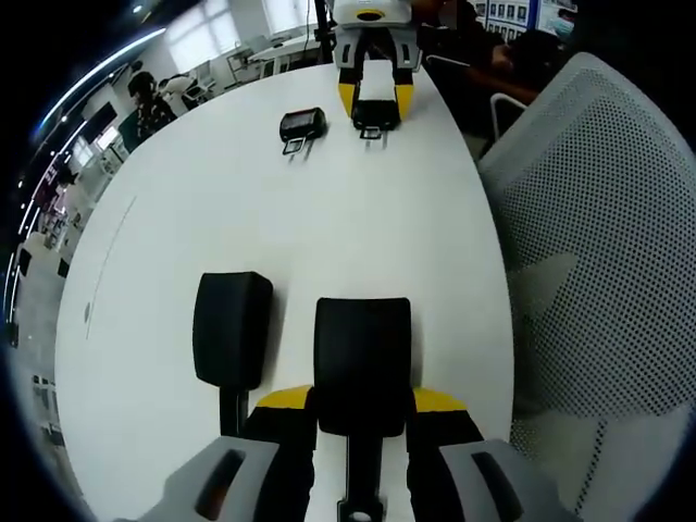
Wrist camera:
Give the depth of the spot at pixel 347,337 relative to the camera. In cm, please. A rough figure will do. It's 11 centimeters away.
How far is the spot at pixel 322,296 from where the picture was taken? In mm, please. I'd estimate 152 millimeters.
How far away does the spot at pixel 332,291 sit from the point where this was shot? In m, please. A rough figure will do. Depth: 0.15 meters.
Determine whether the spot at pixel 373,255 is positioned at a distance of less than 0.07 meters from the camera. No
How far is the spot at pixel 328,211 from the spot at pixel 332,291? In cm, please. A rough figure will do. About 7 centimeters, straight-line.
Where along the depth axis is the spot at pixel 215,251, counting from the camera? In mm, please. 178 millimeters or so.
